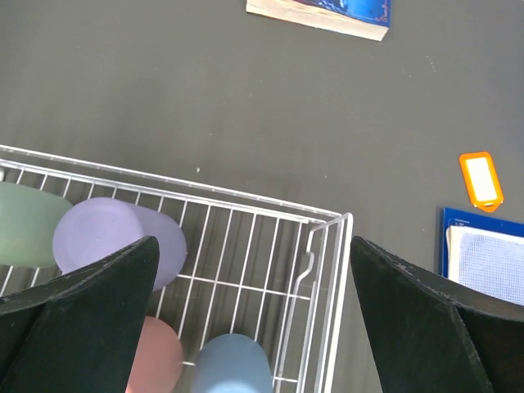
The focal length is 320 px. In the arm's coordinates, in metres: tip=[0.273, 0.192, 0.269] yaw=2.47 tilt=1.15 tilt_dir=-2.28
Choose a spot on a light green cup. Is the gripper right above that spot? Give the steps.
Light green cup: pixel (31, 212)
Where the gripper would land: (239, 272)
Gap right in the picture ≈ -0.184 m
Gap up in the picture ≈ 0.042 m
Picture right, in the arm's axes = (cos(yaw), sin(yaw)) = (cos(2.47), sin(2.47)) = (-0.783, 0.622)
Picture up, in the arm's axes = (-sin(yaw), cos(yaw)) = (-0.622, -0.783)
Move = gap right * picture right + gap up * picture up = -0.184 * (-0.783, 0.622) + 0.042 * (-0.622, -0.783) = (0.118, -0.147) m
New position = tip + move = (0.273, 0.192) + (0.118, -0.147) = (0.391, 0.045) m
Distance to move = sqrt(0.118^2 + (-0.147)^2) = 0.189 m
Lined up (within 0.02 m)? 0.189 >= 0.02, so no
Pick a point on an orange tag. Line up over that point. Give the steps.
Orange tag: pixel (481, 178)
Where the gripper would land: (239, 272)
Gap right in the picture ≈ 0.339 m
Gap up in the picture ≈ 0.130 m
Picture right, in the arm's axes = (cos(yaw), sin(yaw)) = (cos(2.47), sin(2.47)) = (-0.783, 0.622)
Picture up, in the arm's axes = (-sin(yaw), cos(yaw)) = (-0.622, -0.783)
Move = gap right * picture right + gap up * picture up = 0.339 * (-0.783, 0.622) + 0.130 * (-0.622, -0.783) = (-0.346, 0.109) m
New position = tip + move = (0.273, 0.192) + (-0.346, 0.109) = (-0.073, 0.301) m
Distance to move = sqrt((-0.346)^2 + 0.109^2) = 0.363 m
Already lined up (within 0.02 m)? 0.363 >= 0.02, so no
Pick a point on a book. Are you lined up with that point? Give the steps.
Book: pixel (361, 18)
Where the gripper would land: (239, 272)
Gap right in the picture ≈ 0.168 m
Gap up in the picture ≈ 0.354 m
Picture right, in the arm's axes = (cos(yaw), sin(yaw)) = (cos(2.47), sin(2.47)) = (-0.783, 0.622)
Picture up, in the arm's axes = (-sin(yaw), cos(yaw)) = (-0.622, -0.783)
Move = gap right * picture right + gap up * picture up = 0.168 * (-0.783, 0.622) + 0.354 * (-0.622, -0.783) = (-0.352, -0.173) m
New position = tip + move = (0.273, 0.192) + (-0.352, -0.173) = (-0.079, 0.019) m
Distance to move = sqrt((-0.352)^2 + (-0.173)^2) = 0.392 m
Lined up (within 0.02 m)? 0.392 >= 0.02, so no
